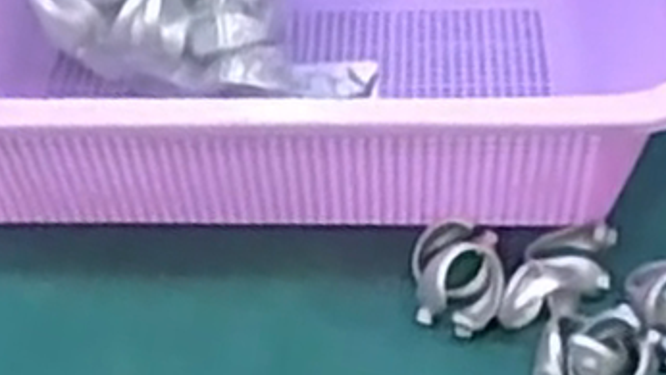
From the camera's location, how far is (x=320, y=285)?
428 mm

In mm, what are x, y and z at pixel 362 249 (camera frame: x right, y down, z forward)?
(9, 20, 434)

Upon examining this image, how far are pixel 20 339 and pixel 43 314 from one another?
11mm

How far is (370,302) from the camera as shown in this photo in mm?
421

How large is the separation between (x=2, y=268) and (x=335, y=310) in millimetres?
112

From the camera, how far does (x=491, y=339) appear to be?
0.41m

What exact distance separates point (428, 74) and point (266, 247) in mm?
110

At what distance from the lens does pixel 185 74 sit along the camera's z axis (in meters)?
0.48

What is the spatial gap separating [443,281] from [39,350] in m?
0.13

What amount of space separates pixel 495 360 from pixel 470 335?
0.036 ft

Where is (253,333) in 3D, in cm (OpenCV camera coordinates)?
(-2.5, 4.5, 41.6)

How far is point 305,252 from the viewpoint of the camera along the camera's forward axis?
0.44m

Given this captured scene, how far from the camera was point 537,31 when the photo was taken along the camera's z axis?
20.40 inches

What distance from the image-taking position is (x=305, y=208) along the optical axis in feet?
1.45

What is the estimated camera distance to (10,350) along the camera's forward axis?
0.42 metres

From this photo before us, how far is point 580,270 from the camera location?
1.368 ft

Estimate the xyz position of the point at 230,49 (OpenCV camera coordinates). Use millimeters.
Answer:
(-35, -48, 464)

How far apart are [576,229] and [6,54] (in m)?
0.22
